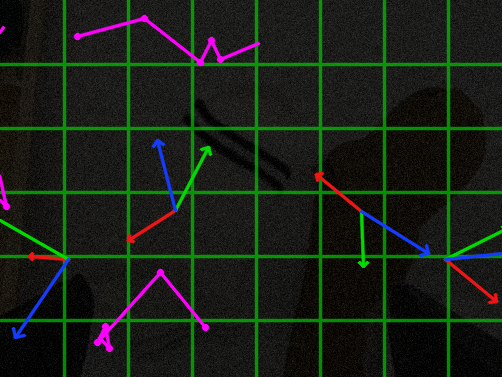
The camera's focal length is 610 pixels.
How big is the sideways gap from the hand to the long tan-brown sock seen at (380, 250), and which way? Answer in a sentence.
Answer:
Relative to the jaws, the side-to-side position of the long tan-brown sock seen at (380, 250) is 8.9 cm to the right.
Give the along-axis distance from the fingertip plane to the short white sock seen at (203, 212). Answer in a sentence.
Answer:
The remaining forward travel before the fingers are even with the short white sock seen at (203, 212) is 16.2 cm.
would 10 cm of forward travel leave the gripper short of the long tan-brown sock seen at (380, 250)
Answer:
Yes
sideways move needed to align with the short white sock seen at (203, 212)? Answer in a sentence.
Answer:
To line the gripper up with the short white sock seen at (203, 212), it needs to move 3.3 cm to the left.
